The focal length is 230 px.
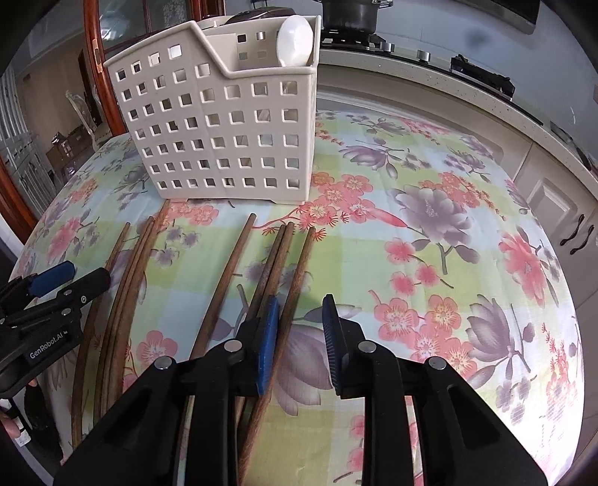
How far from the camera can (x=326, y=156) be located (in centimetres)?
23.2

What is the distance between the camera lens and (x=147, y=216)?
185 millimetres

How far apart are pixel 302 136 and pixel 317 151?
0.114 metres

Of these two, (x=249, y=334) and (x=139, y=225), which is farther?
(x=139, y=225)

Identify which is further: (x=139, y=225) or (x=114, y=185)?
(x=114, y=185)

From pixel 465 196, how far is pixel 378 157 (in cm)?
10.8

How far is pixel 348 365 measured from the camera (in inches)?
2.71

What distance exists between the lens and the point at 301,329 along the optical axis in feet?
0.408

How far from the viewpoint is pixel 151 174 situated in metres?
0.163

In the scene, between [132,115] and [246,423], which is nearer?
[246,423]

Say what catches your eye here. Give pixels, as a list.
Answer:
- white spoon (295,40)

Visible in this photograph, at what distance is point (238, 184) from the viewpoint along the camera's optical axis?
169 mm

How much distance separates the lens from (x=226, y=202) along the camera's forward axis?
18.9cm

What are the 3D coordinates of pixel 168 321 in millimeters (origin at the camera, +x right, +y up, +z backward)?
(-84, -48, -125)

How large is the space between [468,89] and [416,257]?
17.32 inches

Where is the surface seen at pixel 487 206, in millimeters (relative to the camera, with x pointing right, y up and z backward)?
(208, 45, -191)

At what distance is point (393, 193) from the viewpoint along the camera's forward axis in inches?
7.72

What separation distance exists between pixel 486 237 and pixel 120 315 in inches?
12.12
